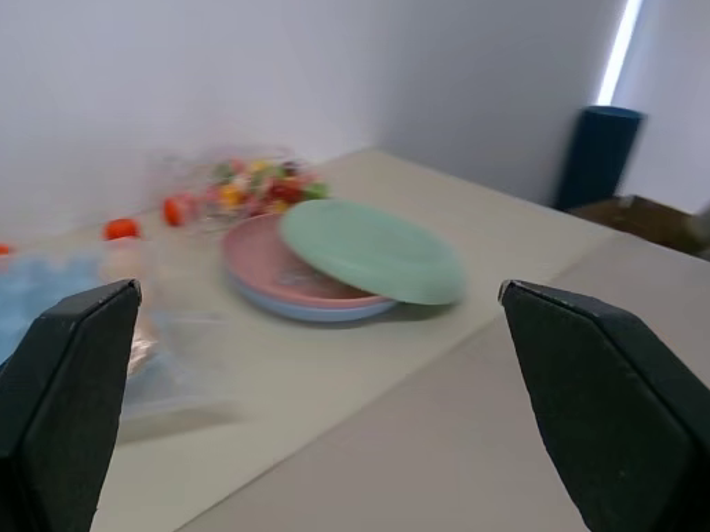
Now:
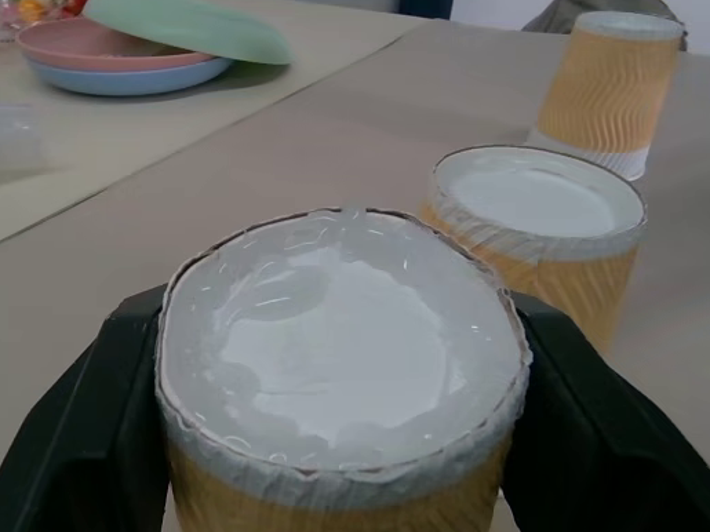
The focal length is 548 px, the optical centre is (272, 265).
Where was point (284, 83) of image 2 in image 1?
[457, 320]
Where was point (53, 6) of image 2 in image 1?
[249, 193]
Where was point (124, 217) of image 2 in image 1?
[305, 503]
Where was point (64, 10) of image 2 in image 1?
[258, 201]
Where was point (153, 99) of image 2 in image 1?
[330, 327]
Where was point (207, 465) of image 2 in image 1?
out of view
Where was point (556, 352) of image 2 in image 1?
on the gripper
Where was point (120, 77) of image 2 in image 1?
[306, 310]
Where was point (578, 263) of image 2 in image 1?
out of view
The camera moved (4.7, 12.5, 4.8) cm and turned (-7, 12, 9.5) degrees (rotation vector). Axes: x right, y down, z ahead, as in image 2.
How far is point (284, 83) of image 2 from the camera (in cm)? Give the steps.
In image 1: (457, 320)
Lens distortion: small
Corrected for the turn = (457, 320) rotated by (7, -12, -9.5) degrees = (337, 231)
Shift in y = 231 - 83 = 148 px
Pixels from centre = 231 - 265 = -34 px
Depth = (focal length * move down - pixels from centre * move ahead) / shift = (548 * 12.5 - (-34) * 4.8) / 148 = (6850 - (-163.2)) / 148 = 7013.2 / 148 = 47.4 cm
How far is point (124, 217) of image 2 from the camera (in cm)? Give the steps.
In image 1: (305, 503)
Lens distortion: small
Corrected for the turn = (305, 503) rotated by (7, -12, -9.5) degrees = (223, 429)
Shift in y = 429 - 217 = 212 px
Pixels from centre = 429 - 265 = 164 px
Depth = (focal length * move down - pixels from centre * move ahead) / shift = (548 * 12.5 - 164 * 4.8) / 212 = (6850 - 787.2) / 212 = 6062.8 / 212 = 28.6 cm
